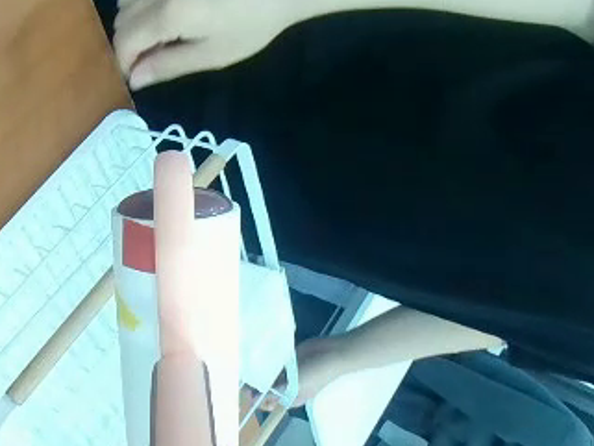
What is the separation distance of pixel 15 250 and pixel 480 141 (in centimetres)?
40.3

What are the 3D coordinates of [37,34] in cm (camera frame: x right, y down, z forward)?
(-19.2, -15.1, 47.7)

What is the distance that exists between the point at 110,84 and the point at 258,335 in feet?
0.897

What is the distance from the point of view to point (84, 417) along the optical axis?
65.7cm

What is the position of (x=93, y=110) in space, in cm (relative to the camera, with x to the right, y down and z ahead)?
(-17.2, -10.1, 55.7)

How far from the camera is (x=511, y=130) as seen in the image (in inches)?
22.22

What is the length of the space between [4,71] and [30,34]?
0.119 feet

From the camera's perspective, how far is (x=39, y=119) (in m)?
0.505

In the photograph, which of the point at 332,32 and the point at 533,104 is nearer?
the point at 533,104

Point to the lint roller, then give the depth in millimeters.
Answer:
(174, 311), 173 millimeters

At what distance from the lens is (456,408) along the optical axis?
2363 millimetres

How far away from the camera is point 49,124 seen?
1.695 feet

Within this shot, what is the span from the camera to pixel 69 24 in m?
0.503

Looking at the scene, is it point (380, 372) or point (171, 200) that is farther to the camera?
point (380, 372)

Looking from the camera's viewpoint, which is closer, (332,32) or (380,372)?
(332,32)

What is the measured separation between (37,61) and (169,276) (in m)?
0.379

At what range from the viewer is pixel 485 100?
1.867 ft

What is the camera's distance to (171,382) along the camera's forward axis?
162mm
